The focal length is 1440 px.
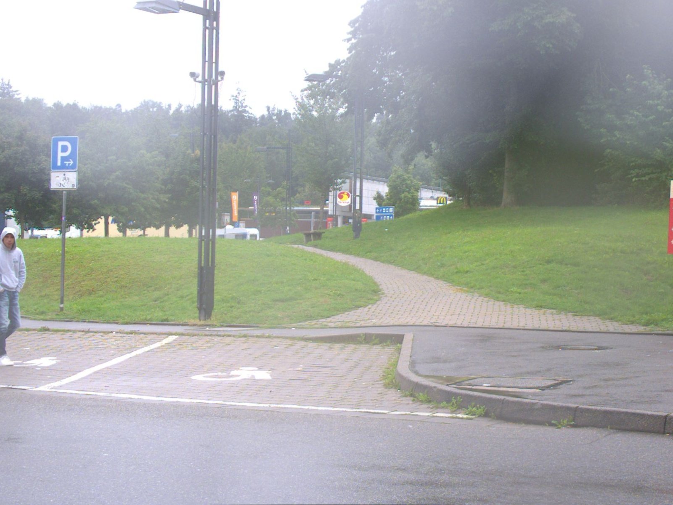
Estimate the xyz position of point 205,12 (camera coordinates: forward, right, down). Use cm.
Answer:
(2283, -207, -377)

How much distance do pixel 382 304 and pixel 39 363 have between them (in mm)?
8499

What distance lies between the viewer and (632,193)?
43322mm

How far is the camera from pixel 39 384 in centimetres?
1533

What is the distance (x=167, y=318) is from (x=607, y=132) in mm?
22503

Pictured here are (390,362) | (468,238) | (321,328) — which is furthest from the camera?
(468,238)

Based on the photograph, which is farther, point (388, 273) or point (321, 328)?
point (388, 273)

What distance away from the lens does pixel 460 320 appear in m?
21.4

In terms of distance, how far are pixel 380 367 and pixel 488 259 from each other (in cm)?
1537

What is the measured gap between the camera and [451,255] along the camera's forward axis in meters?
34.6

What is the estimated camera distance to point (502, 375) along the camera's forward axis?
14.0 m

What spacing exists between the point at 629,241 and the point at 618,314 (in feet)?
31.5

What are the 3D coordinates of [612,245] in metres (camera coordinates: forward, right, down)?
(30.41, 5.82, -0.14)

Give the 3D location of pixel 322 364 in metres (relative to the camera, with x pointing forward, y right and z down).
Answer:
(17.08, -0.17, 1.32)

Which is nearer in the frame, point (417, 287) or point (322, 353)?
point (322, 353)

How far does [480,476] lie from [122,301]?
60.1 ft

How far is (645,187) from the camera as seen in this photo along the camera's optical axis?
136ft

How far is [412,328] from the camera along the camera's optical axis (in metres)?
20.1

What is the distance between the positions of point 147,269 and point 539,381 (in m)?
15.9

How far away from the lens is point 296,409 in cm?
1287

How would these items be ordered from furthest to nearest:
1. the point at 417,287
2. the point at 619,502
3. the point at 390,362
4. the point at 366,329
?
the point at 417,287, the point at 366,329, the point at 390,362, the point at 619,502

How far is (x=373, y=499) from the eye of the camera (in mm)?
8343

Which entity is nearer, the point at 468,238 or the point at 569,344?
the point at 569,344
